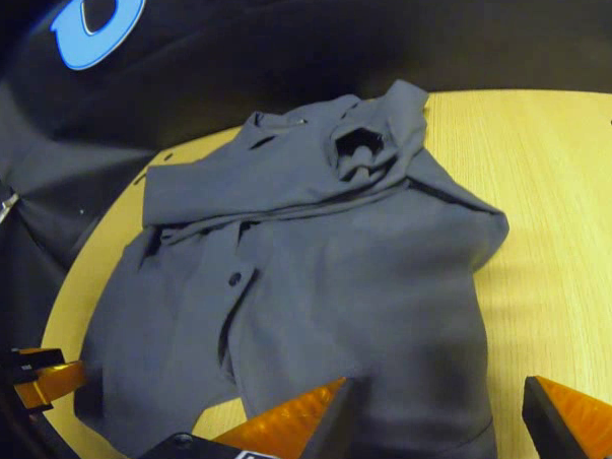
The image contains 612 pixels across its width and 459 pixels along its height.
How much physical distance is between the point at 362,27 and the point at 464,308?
0.450 meters

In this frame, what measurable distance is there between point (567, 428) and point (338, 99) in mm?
587

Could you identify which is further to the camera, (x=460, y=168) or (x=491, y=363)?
(x=460, y=168)

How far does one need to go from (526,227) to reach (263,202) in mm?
272

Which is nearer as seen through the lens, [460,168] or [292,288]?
[292,288]

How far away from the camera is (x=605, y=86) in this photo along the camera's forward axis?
327 mm

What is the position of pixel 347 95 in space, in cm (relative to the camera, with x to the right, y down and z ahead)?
(5.5, -26.6, 53.4)

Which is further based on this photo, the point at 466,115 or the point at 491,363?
the point at 466,115

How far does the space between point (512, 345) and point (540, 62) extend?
1.590 ft

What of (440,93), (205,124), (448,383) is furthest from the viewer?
(205,124)

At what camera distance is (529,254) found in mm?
215

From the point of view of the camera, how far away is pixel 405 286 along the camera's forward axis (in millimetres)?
234

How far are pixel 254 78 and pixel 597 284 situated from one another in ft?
1.991

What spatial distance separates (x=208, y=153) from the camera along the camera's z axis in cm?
63.7

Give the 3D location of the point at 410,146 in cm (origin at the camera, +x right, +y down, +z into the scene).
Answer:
(11.2, -10.7, 34.4)

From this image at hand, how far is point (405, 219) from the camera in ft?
0.961

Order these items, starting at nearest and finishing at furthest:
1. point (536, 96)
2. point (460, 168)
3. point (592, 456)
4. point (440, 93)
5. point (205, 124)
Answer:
point (592, 456) < point (460, 168) < point (536, 96) < point (440, 93) < point (205, 124)

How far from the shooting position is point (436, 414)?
0.153m

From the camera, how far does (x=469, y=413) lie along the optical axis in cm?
14.6

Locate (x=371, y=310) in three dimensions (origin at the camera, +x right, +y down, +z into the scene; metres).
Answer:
(0.047, 0.068, 0.231)

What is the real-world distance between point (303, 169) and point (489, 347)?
0.932 ft

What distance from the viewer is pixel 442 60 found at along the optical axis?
0.417 metres

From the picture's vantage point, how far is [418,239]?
26.8 cm
